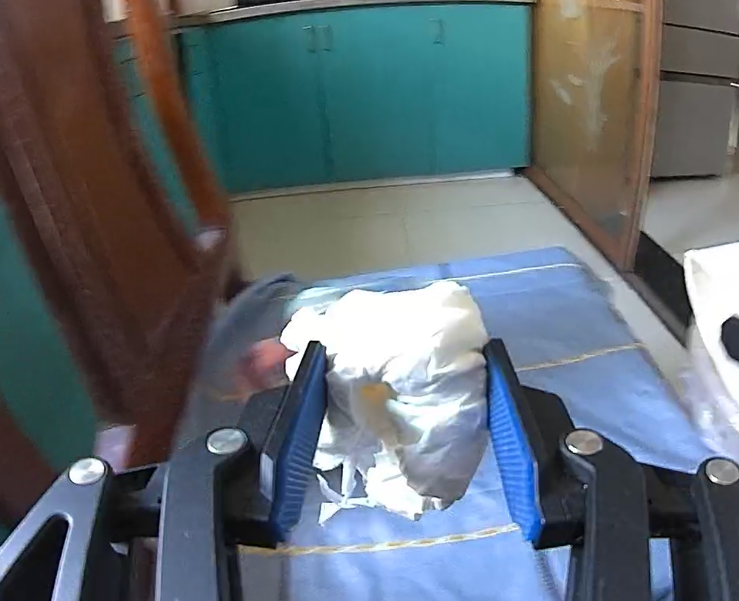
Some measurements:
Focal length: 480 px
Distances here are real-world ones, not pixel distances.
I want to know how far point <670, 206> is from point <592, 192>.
About 0.53 meters, straight-line.
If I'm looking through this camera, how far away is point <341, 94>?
Point <341, 94> sits about 1.71 meters away.
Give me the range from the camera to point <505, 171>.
Maybe 1.93 meters.
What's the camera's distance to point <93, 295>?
The camera is 0.25 meters from point <93, 295>.
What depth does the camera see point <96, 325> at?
About 0.25 meters.
